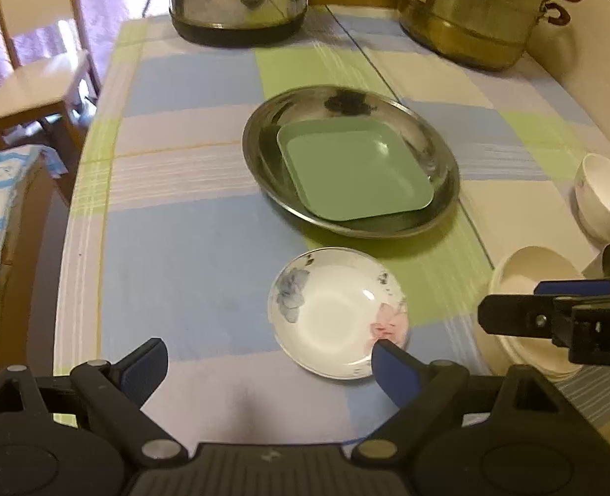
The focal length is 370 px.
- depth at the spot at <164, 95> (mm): 406
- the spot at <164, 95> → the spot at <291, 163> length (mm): 199
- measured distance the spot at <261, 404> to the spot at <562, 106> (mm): 704
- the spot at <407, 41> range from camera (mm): 563
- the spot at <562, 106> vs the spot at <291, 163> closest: spot at <291, 163>
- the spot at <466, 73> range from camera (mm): 524
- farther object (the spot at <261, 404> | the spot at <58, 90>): spot at <58, 90>
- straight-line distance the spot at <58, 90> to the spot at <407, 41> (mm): 1102
